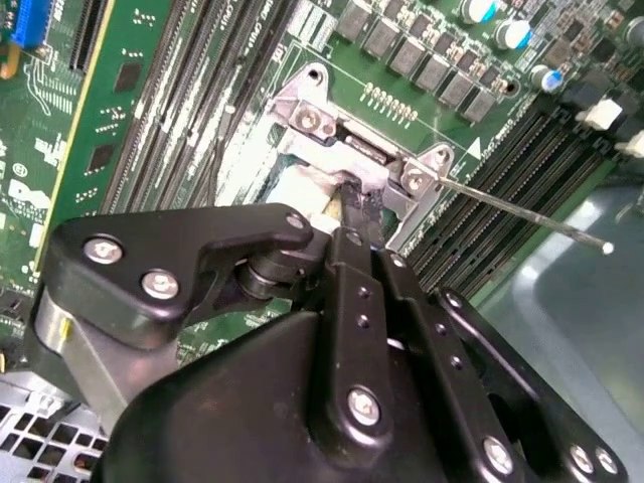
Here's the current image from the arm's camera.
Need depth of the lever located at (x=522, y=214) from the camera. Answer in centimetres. 10.9 centimetres
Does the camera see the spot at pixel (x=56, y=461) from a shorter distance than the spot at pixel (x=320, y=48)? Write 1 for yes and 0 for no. 0
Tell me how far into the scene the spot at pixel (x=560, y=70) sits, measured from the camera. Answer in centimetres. 13.5 centimetres
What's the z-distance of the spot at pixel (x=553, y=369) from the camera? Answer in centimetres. 14.5 centimetres
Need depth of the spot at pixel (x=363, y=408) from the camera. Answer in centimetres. 6.2 centimetres
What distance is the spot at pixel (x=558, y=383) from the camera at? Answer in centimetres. 14.0 centimetres
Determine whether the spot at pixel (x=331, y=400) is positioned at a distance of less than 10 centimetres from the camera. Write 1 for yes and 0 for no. 1
